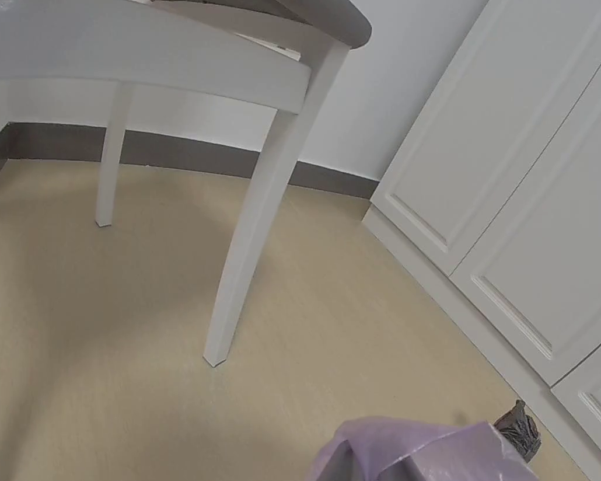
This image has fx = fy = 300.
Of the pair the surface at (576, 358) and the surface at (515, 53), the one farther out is the surface at (515, 53).
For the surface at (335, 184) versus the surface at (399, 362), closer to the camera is the surface at (399, 362).
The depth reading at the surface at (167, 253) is 578 millimetres.
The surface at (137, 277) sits 499 millimetres from the camera.
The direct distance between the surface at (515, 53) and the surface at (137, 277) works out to 1009 millimetres.
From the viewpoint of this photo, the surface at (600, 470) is 354 millimetres away.
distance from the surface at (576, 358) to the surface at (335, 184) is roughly 1001 millimetres
